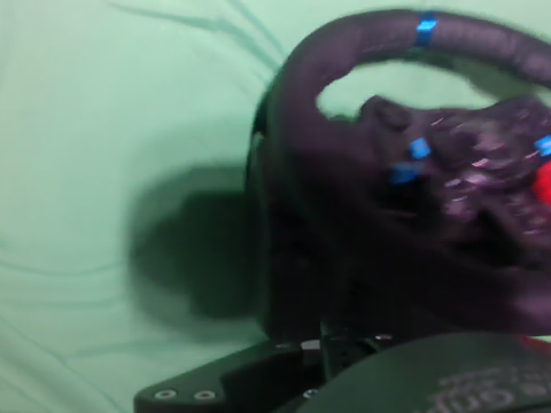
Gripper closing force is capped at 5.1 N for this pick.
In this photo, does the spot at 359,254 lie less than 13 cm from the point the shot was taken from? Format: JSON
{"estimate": false}
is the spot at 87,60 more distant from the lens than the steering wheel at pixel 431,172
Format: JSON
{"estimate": true}
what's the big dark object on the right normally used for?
It's normally used for steering, most likely in racing games.
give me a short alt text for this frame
Dark steering wheel on pale green cloth
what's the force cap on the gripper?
5.1 N
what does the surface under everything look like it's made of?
It looks like wrinkled fabric.
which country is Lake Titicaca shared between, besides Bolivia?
Lake Titicaca is shared with Peru.
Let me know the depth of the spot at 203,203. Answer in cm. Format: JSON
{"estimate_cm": 48.1}
